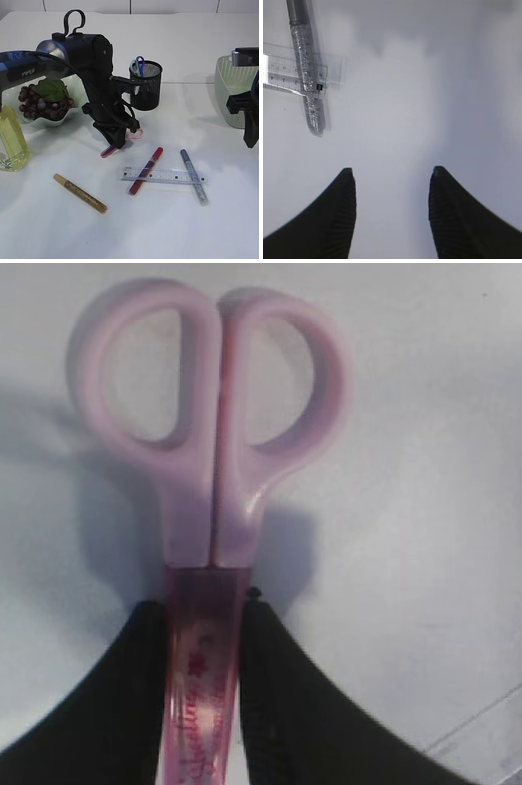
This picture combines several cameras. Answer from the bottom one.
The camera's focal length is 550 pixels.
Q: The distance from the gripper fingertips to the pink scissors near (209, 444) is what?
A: Approximately 4 cm.
